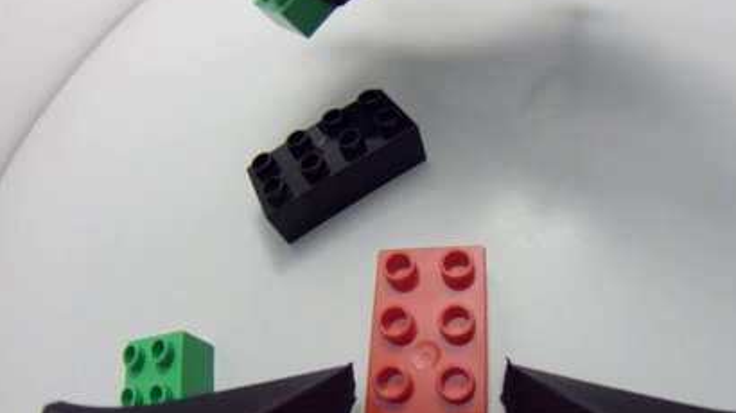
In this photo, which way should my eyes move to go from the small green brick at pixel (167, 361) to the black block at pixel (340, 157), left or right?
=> Right.
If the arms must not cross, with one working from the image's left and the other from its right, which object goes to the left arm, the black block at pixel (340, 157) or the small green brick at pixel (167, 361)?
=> The small green brick.
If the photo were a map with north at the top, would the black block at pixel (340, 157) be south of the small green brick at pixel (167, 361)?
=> No.
